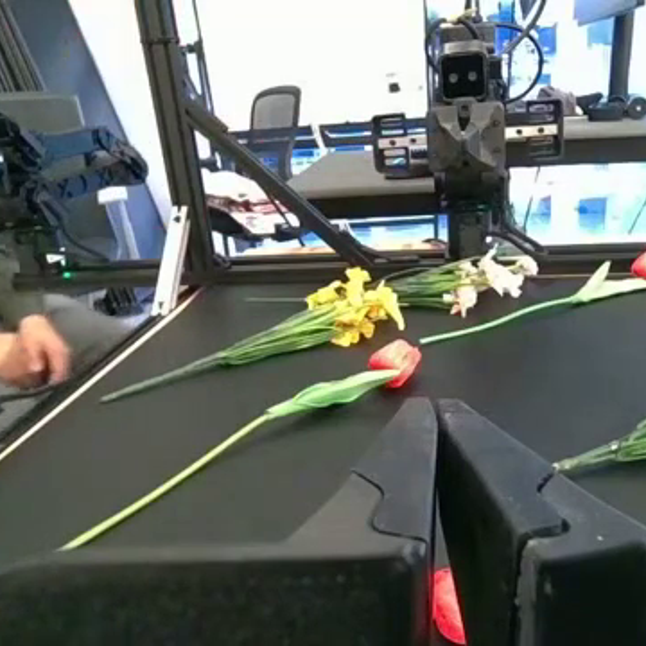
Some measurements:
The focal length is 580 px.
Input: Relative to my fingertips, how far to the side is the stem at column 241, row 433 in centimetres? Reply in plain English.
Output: The side offset from the fingertips to the stem at column 241, row 433 works out to 12.2 centimeters left.
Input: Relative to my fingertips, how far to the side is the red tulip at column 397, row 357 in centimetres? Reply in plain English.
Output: The side offset from the fingertips to the red tulip at column 397, row 357 works out to 0.7 centimeters left.
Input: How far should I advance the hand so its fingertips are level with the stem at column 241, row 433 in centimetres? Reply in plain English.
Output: The axial distance from the jaws to the stem at column 241, row 433 is 27.9 centimeters.
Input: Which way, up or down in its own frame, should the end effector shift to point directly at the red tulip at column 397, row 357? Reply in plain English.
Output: In the tool frame, the vertical direction toward the red tulip at column 397, row 357 is down.
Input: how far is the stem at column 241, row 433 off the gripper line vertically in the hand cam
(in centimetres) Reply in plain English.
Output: In the gripper frame, the stem at column 241, row 433's up/down displacement from the approach line is 17.1 centimeters down.
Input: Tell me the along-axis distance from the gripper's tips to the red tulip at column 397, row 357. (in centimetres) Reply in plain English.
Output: The remaining forward travel before the fingers are even with the red tulip at column 397, row 357 is 34.3 centimeters.
